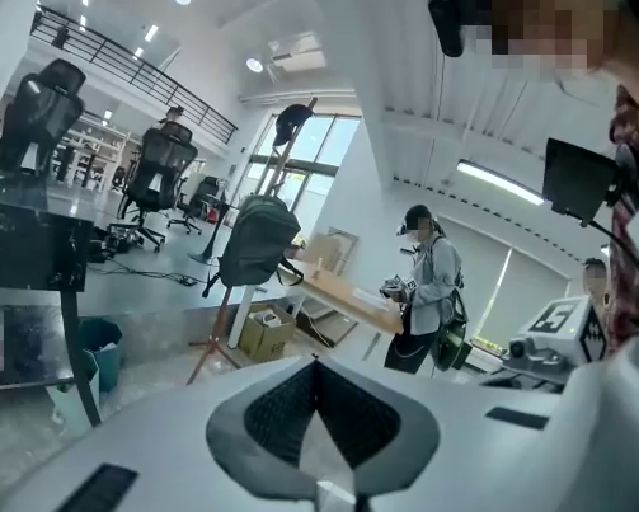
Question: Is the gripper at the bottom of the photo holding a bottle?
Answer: No

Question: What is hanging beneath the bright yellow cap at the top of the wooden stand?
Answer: The cap on the stand is dark rather than bright yellow, and a dark backpack hangs beneath it.

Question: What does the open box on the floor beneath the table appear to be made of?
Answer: Cardboard

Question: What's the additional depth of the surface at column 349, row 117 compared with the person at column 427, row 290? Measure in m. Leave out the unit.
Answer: 3.61

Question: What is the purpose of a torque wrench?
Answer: A torque wrench is used to tighten a fastener to a specified torque.

